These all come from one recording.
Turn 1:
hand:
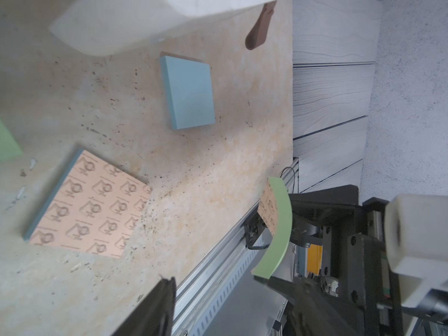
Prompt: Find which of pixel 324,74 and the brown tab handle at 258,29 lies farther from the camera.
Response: Pixel 324,74.

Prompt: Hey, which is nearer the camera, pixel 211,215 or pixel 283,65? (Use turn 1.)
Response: Pixel 211,215.

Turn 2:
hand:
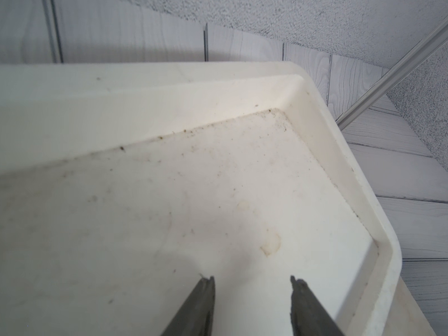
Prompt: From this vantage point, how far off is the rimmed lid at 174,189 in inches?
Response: 4.8in.

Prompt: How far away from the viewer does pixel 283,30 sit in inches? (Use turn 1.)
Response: 20.0in.

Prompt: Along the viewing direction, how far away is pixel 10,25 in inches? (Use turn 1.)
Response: 5.3in.

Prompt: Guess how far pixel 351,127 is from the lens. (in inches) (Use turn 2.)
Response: 21.7in.

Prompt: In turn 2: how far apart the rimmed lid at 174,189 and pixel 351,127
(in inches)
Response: 24.4in.

